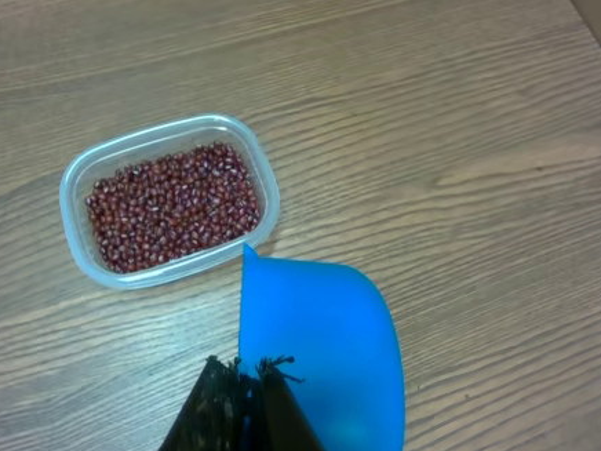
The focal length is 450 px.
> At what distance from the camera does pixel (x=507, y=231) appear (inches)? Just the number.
17.7
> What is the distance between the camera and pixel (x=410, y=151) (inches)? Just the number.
18.0
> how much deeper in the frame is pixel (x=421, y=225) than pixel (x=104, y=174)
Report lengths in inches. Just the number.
3.4
